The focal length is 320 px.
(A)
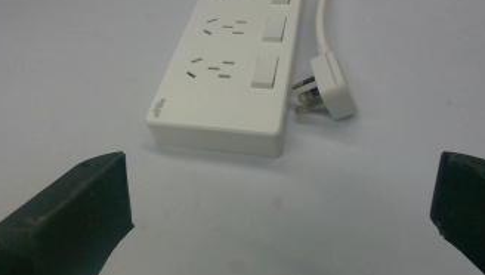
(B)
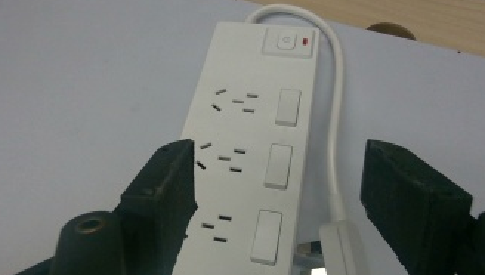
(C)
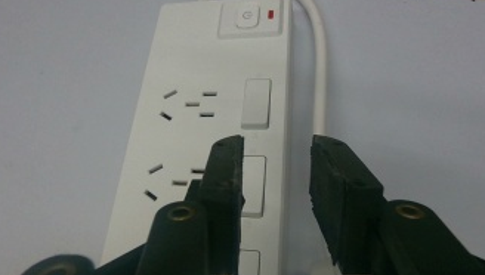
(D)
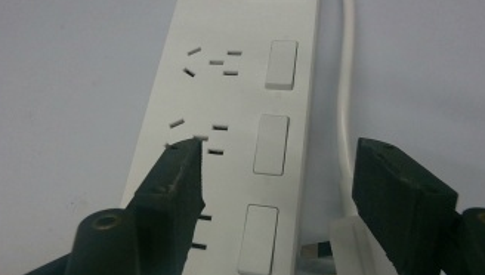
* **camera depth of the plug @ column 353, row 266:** 11.9cm
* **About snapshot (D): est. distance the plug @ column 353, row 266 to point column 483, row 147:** 9.6cm
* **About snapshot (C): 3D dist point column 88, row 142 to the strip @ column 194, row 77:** 8.6cm
